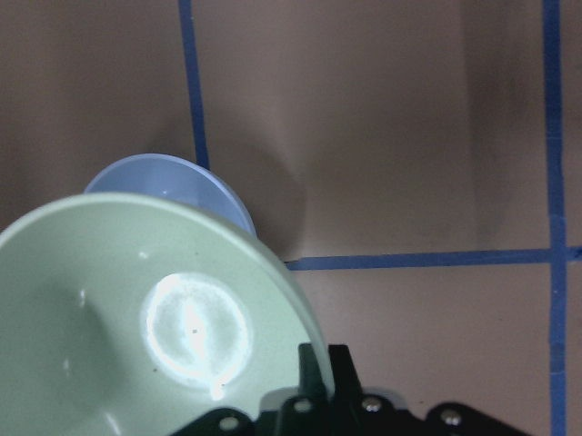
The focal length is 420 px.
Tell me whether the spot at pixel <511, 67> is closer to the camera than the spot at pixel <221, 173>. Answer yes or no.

yes

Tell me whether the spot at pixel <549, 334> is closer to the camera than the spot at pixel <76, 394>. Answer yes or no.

no

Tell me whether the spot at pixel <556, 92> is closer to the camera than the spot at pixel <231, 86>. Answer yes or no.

yes

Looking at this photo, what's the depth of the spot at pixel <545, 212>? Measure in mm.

279 millimetres

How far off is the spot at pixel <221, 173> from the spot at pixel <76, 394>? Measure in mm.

182 millimetres

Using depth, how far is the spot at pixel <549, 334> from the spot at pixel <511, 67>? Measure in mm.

181 millimetres

